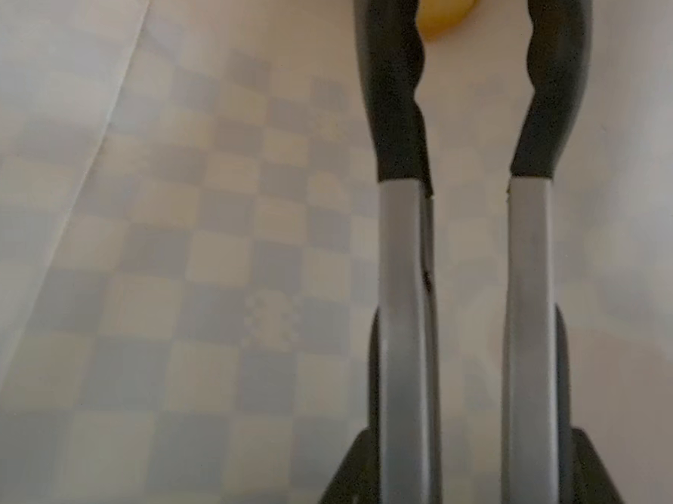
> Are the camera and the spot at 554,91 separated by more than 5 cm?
Yes
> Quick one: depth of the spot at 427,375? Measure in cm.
7.3 cm
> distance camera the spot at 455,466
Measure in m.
0.199 m
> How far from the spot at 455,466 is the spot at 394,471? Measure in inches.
5.5 in
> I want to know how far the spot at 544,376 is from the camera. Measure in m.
0.070 m
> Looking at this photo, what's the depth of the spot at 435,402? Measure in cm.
7.4 cm
